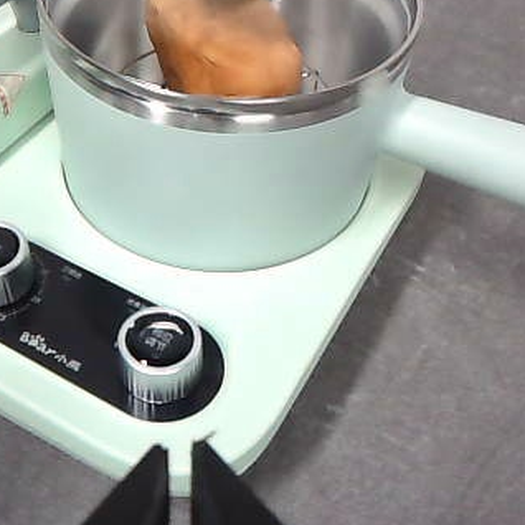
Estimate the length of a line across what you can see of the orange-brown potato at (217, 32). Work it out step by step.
Actual span ~ 6.2 cm
Opposite edges: (149, 32), (288, 32)
Span in pixels = 288 - 149 = 139 px
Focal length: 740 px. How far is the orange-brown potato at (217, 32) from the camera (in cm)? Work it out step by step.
Depth = focal length * actual span / span in pixels = 740 * 6.2 / 139 = 33.0 cm
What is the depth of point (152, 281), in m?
0.331
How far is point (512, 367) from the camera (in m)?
0.372
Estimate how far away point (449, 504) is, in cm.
32.6
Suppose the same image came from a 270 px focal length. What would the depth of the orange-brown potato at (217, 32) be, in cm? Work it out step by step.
Depth = focal length * actual span / span in pixels = 270 * 6.2 / 139 = 12.0 cm
